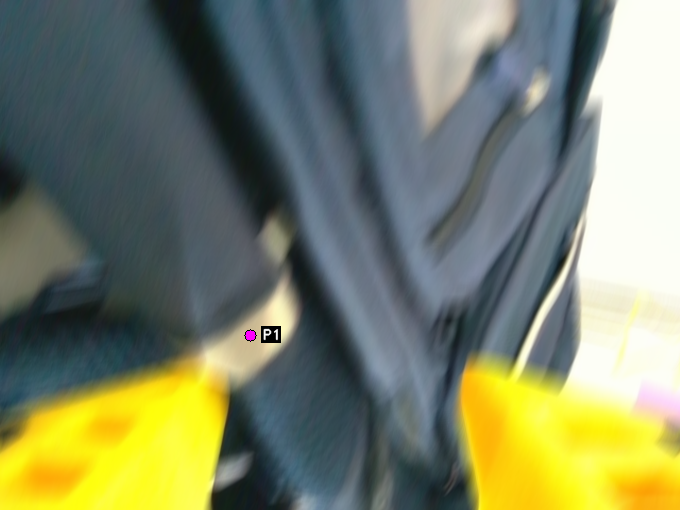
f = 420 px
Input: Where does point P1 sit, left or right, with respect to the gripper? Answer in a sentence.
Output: In this image, point P1 sits on the gripper's left.
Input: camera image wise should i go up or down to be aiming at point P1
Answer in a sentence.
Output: In the wrist camera frame, the gripper points at point P1 by going up.
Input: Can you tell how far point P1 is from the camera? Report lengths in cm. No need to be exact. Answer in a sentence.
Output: The estimated depth of point P1 from the camera is 8 cm.
